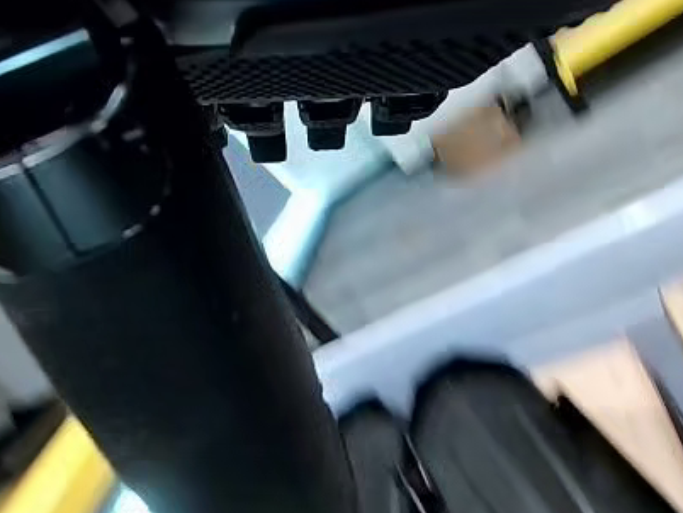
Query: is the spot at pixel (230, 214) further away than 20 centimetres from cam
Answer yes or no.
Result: no
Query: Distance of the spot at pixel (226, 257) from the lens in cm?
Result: 6.9
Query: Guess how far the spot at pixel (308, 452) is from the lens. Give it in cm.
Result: 8.7
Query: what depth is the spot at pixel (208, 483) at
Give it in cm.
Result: 7.7
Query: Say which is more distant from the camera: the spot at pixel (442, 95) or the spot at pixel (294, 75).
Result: spot at pixel (442, 95)
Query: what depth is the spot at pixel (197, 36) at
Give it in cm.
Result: 6.5
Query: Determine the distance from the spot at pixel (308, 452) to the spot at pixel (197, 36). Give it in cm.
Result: 6.6
